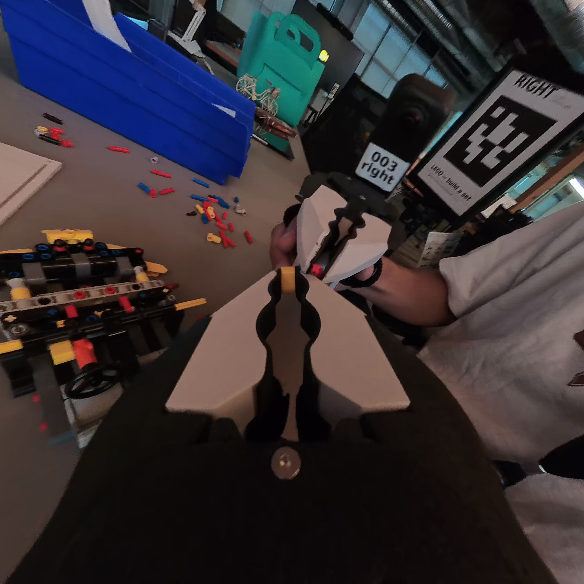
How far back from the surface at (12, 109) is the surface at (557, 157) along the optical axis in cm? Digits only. 424.1
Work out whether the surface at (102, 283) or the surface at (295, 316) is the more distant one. surface at (295, 316)
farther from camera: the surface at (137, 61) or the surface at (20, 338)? surface at (137, 61)
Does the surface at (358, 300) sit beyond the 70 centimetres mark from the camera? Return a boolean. false
